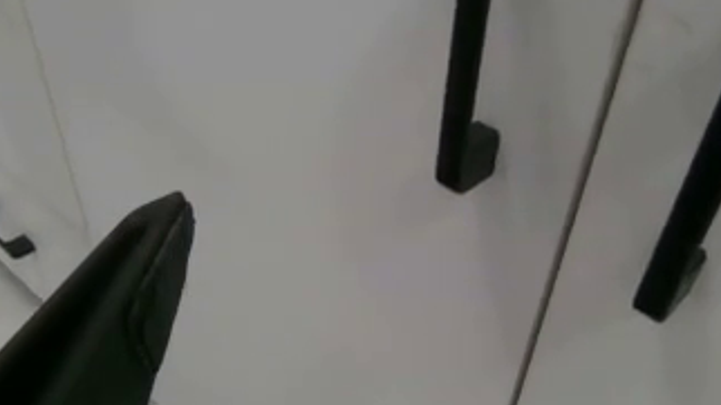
The distance from the camera to the spot at (350,231) is 321 mm.
The spot at (296,330) lies at a distance from the spot at (222,222) of about 72 mm.
From the camera's viewpoint, the closer of the spot at (296,330) and the spot at (448,206) is the spot at (448,206).
The spot at (350,231) lies at a distance from the spot at (603,52) of about 156 mm.
The segment joining the spot at (500,36) and the spot at (469,251) has a length of 87 mm.
Relative to the camera, the spot at (222,222) sits at a depth of 410 mm.
Comparing the spot at (500,36) and the spot at (469,251), the smaller distance from the camera belongs to the spot at (500,36).
